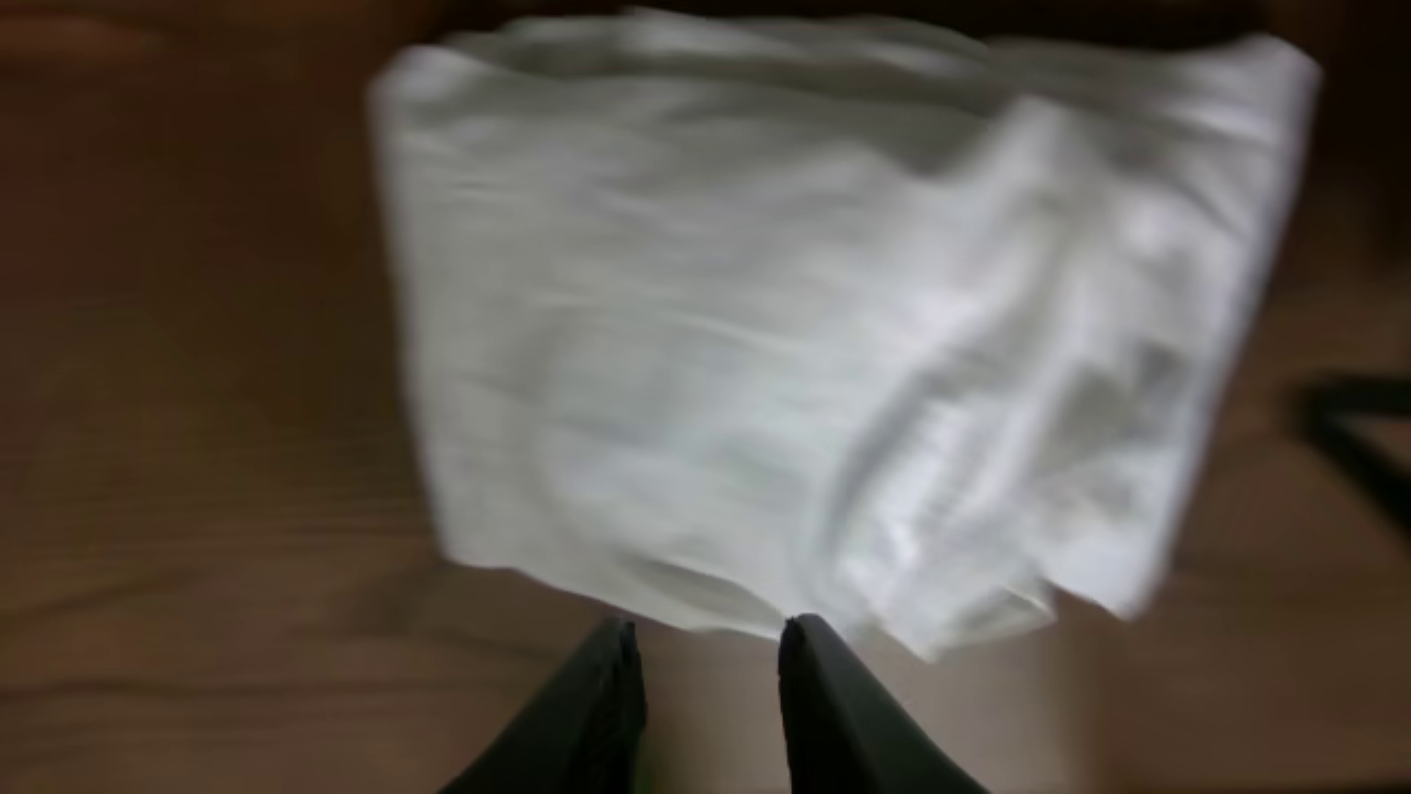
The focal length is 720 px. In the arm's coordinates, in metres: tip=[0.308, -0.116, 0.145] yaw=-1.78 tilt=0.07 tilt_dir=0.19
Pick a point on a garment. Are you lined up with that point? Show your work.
Garment: at (830, 265)
Going straight down, the gripper lands at: (718, 388)
Gap right in the picture ≈ 0.025 m
Gap up in the picture ≈ 0.033 m
Picture right, in the arm's axes = (cos(yaw), sin(yaw)) = (cos(-1.78), sin(-1.78)) = (-0.208, -0.978)
Picture up, in the arm's axes = (-sin(yaw), cos(yaw)) = (0.978, -0.208)
Move = gap right × picture right + gap up × picture up = 0.025 × (-0.208, -0.978) + 0.033 × (0.978, -0.208) = (0.027, -0.031) m
Target = tip + move = (0.308, -0.116) + (0.027, -0.031) = (0.335, -0.147) m
Distance to move = √(0.027² + (-0.031)²) = 0.041 m
Lined up (within 0.02 m)? 0.041 ≥ 0.02, so no
